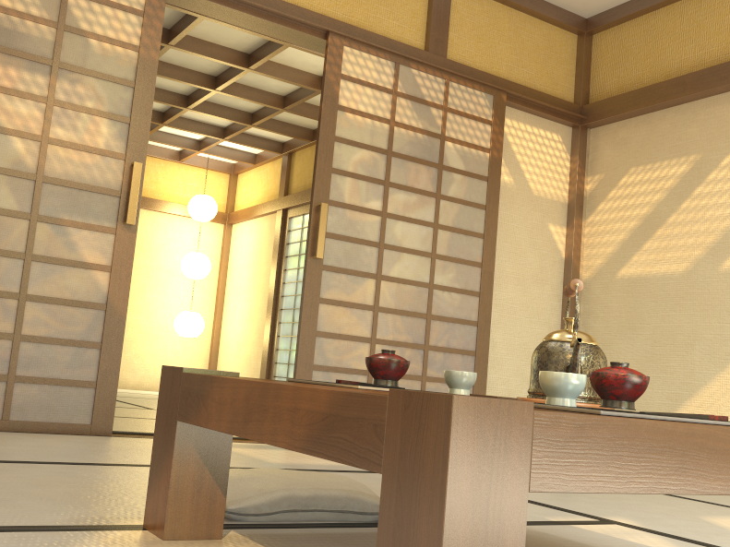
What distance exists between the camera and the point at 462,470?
957mm

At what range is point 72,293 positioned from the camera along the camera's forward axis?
368 cm

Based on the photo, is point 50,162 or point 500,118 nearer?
point 50,162

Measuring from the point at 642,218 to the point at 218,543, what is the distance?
4218 mm

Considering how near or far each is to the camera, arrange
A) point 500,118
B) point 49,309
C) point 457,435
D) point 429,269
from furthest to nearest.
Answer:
point 500,118 → point 429,269 → point 49,309 → point 457,435

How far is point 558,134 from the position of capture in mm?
5638

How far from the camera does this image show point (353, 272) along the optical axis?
14.9ft

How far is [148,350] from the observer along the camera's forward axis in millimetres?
9964

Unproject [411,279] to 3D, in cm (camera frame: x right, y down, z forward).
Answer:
(27, 4, 475)

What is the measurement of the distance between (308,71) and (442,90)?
257cm

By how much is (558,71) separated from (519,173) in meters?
0.84

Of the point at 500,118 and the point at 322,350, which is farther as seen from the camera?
the point at 500,118

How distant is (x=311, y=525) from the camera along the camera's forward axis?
1.98 meters

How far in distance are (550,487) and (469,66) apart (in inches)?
174

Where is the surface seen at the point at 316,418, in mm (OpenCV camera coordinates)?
(-72, 214, 1207)

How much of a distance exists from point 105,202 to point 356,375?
5.37 feet

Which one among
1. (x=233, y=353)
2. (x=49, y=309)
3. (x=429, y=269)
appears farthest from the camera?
(x=233, y=353)

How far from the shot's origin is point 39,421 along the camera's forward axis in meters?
3.57

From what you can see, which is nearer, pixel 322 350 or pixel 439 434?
pixel 439 434

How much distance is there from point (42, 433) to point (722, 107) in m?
4.11

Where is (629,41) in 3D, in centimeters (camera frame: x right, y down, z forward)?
(175, -154, 550)

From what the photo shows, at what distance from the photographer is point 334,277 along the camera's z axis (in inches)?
176

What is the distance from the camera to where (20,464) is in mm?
2508
